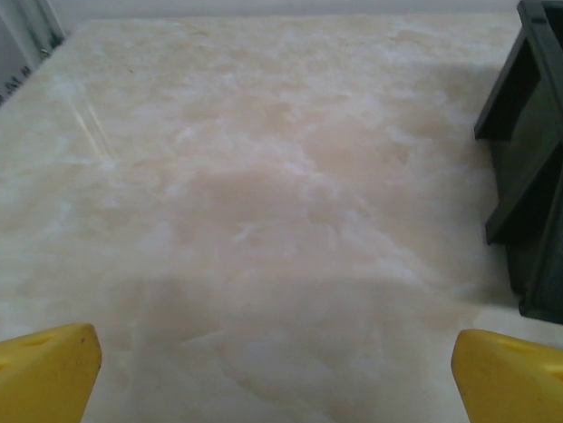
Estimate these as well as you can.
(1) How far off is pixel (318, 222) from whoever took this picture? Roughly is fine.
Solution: About 21 centimetres from the camera.
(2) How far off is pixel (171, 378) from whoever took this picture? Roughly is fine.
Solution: About 15 centimetres from the camera.
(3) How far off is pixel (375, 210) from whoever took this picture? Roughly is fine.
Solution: About 21 centimetres from the camera.
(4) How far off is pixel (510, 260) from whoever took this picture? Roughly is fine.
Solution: About 18 centimetres from the camera.
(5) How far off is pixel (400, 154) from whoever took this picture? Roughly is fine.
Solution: About 24 centimetres from the camera.
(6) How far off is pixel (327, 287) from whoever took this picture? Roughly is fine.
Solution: About 18 centimetres from the camera.
